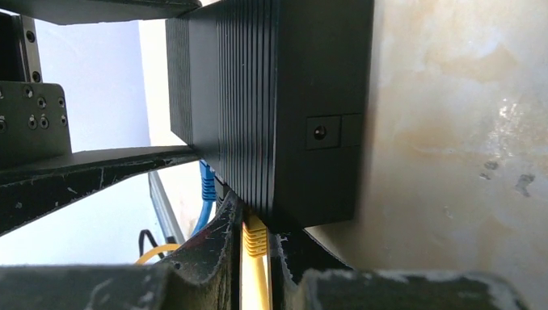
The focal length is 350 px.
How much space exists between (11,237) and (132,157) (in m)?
0.62

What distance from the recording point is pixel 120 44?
0.57m

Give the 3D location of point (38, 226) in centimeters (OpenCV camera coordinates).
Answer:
(-43.0, 13.0, 62.4)

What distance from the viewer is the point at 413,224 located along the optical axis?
91mm

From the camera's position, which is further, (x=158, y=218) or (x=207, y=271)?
(x=158, y=218)

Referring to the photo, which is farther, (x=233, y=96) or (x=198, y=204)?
(x=198, y=204)

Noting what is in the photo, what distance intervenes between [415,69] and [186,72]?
0.387ft

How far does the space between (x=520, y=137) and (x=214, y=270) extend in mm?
62

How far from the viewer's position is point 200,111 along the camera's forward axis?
15.5 centimetres

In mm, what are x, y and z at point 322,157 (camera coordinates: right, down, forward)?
(14, 1, 100)

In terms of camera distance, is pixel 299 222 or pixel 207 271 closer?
pixel 207 271

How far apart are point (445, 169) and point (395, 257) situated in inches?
1.27

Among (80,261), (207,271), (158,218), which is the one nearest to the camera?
(207,271)

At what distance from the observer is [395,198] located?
95mm

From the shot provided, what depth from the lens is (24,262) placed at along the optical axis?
63.7cm

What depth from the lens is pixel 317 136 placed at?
0.10 metres

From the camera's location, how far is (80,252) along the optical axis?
0.68m

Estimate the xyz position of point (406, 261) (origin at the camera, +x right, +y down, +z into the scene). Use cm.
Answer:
(3.6, 2.9, 9.5)

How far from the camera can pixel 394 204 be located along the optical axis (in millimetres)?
95

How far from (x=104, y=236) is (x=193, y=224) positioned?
43.3cm

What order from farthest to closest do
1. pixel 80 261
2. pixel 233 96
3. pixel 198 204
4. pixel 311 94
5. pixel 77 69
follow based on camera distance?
pixel 80 261 → pixel 77 69 → pixel 198 204 → pixel 233 96 → pixel 311 94

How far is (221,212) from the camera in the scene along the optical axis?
114 mm
